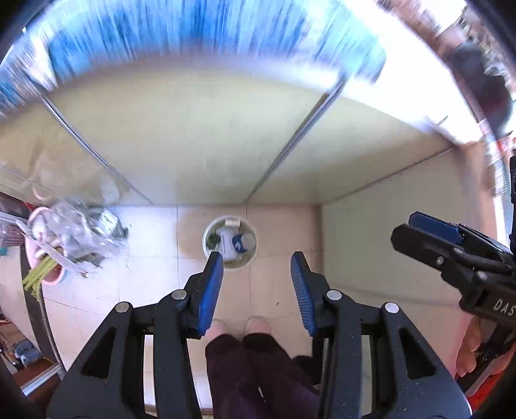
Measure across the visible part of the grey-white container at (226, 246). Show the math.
Actual size: about 17.7 cm
Edges: (206, 227), (255, 256)
Size in the image = sqrt((255 - 206)^2 + (256 - 227)^2) = 57 px
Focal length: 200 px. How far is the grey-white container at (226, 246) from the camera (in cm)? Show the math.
Distance = focal length * actual size / size in the image = 200 * 17.7 / 57 = 62.1 cm
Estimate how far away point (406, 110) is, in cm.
16.3
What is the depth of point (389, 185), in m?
0.43
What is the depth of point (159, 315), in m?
0.06
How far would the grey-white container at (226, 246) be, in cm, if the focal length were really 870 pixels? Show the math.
Distance = focal length * actual size / size in the image = 870 * 17.7 / 57 = 270.2 cm
